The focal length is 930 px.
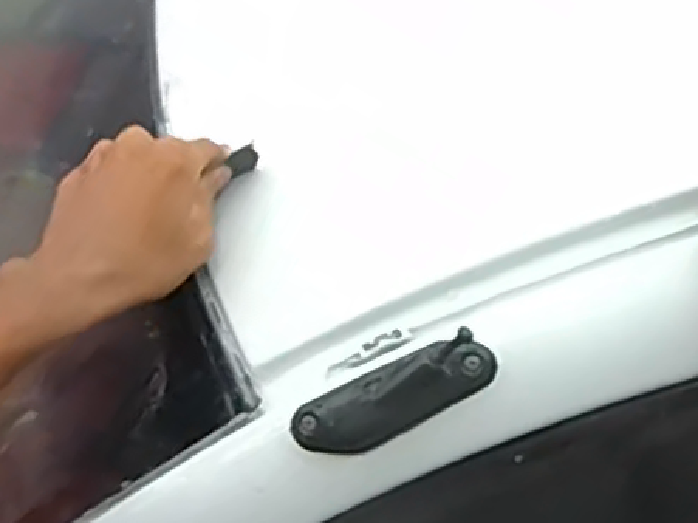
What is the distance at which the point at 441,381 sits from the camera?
42.6 cm

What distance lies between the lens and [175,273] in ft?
1.63

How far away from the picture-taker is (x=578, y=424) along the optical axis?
1.449 feet

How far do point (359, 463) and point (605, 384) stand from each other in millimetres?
122

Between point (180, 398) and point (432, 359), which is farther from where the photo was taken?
point (180, 398)

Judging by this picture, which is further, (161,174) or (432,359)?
(161,174)

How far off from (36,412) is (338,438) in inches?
8.27

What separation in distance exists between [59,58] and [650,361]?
1.03m

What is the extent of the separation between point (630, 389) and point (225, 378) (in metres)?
0.20

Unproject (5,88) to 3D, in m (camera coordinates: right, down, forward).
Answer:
(-0.467, -0.235, 1.256)

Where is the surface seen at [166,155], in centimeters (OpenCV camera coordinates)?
(-9.6, -5.6, 48.5)

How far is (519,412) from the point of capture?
1.449 ft

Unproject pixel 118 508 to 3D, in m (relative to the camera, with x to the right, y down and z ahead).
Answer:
(-0.116, 0.125, 0.467)

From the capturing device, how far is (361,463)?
0.45m

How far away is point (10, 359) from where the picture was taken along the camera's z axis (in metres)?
0.43

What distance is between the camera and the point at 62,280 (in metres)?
0.45

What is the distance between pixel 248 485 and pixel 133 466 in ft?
0.23

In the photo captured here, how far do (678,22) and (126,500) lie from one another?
3.603 ft

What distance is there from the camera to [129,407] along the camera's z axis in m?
0.50

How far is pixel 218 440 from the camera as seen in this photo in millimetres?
461

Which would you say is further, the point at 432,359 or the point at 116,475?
the point at 116,475
